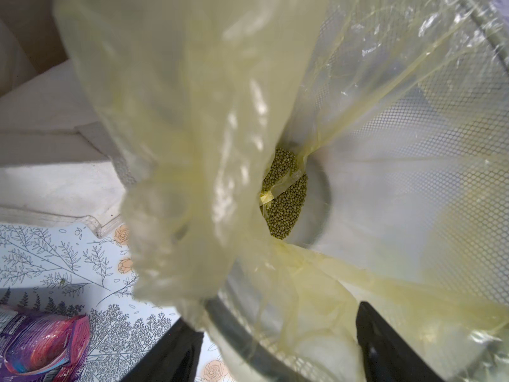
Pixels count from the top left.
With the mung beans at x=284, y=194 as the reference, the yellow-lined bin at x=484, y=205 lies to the right in the picture.
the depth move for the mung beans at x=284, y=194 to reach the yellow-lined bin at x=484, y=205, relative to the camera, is closer
